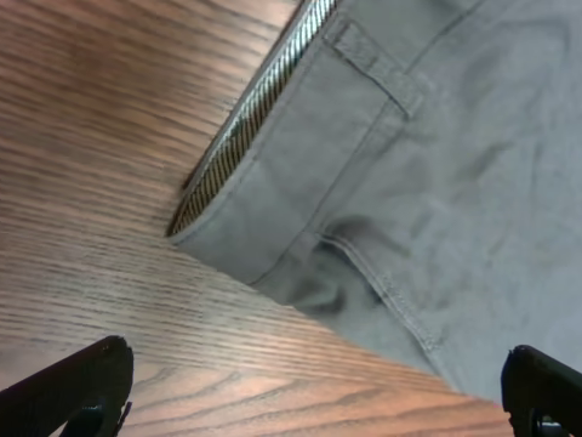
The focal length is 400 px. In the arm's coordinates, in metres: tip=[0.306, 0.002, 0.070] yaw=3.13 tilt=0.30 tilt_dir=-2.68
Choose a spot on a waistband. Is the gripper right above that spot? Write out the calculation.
Waistband: at (252, 115)
Going straight down, the gripper lands at: (268, 240)
Offset right in the image ≈ -0.005 m
Offset up in the image ≈ 0.052 m
Image right, in the arm's axes = (cos(yaw), sin(yaw)) = (cos(3.13), sin(3.13)) = (-1.000, 0.012)
Image up, in the arm's axes = (-sin(yaw), cos(yaw)) = (-0.012, -1.000)
Move = offset right · image right + offset up · image up = -0.005 · (-1.000, 0.012) + 0.052 · (-0.012, -1.000) = (0.004, -0.052) m
New position = tip + move = (0.306, 0.002) + (0.004, -0.052) = (0.310, -0.050) m
Length of the move = √(0.004² + (-0.052)²) = 0.052 m
Lined up (within 0.02 m)? 0.052 ≥ 0.02, so no
